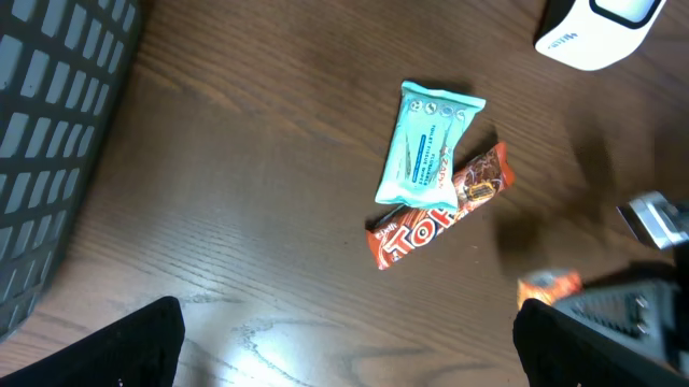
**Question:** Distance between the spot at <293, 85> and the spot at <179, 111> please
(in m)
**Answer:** 0.114 metres

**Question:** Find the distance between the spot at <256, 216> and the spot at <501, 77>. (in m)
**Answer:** 0.311 metres

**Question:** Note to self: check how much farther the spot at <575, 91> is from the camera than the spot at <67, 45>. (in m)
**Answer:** 0.181 metres

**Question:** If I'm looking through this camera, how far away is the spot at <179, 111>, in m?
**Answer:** 0.339 metres

